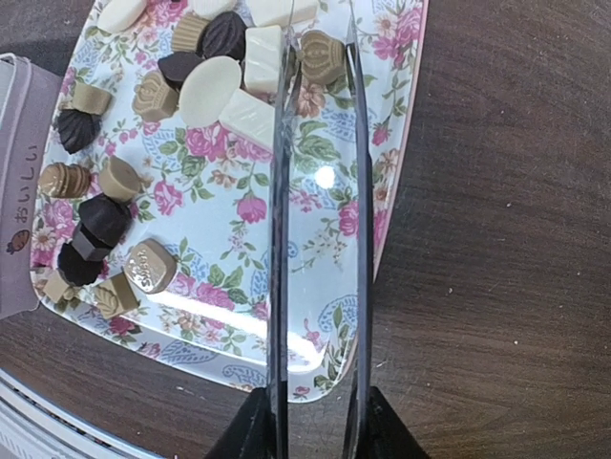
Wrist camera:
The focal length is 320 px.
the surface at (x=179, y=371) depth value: 17.8 cm.
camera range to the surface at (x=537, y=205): 16.2 cm.
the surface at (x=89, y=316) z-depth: 16.6 cm.
